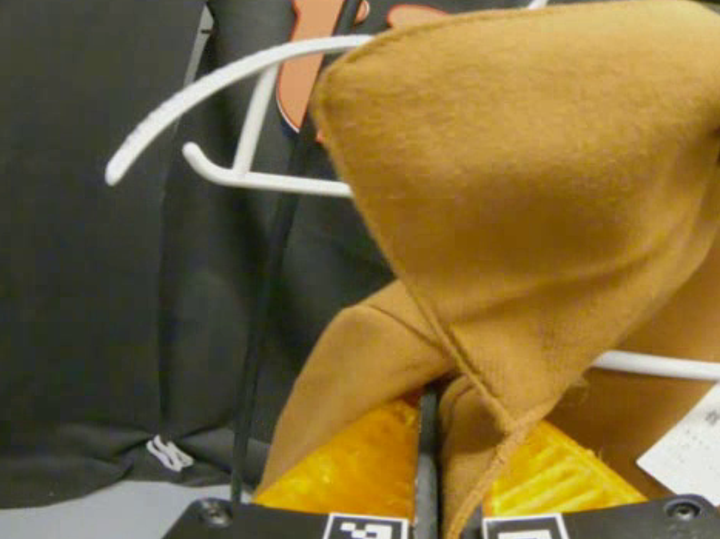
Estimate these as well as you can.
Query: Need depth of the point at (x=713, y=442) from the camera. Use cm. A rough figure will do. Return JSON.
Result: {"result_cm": 14}
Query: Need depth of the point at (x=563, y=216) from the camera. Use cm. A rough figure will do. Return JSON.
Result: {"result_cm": 8}
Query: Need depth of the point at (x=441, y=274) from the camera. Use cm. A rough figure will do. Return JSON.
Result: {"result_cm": 9}
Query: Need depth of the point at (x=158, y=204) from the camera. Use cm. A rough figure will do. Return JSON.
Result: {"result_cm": 87}
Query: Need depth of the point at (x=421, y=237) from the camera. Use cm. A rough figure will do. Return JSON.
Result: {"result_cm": 9}
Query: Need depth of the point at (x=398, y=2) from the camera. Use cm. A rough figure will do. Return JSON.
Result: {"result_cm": 66}
